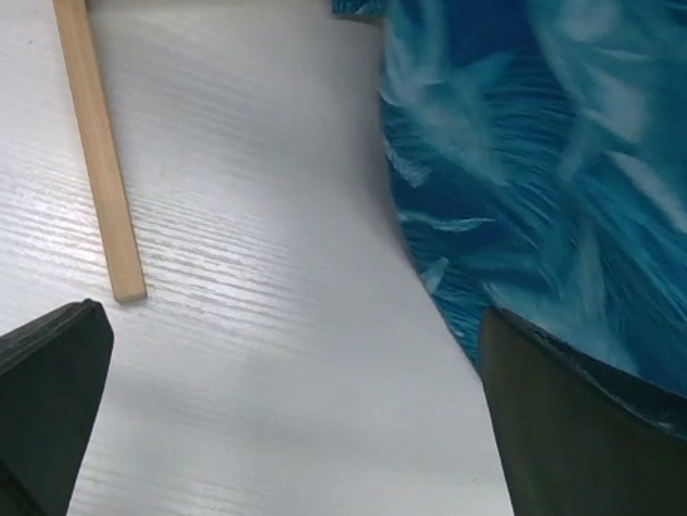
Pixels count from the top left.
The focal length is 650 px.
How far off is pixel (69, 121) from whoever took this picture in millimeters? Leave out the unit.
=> 268
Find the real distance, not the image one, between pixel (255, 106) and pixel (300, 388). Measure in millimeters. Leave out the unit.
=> 129
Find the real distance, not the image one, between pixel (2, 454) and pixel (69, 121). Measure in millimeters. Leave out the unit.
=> 202
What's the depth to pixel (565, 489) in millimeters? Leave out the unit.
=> 99
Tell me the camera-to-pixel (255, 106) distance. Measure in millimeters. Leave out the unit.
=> 294
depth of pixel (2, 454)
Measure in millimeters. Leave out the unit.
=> 98
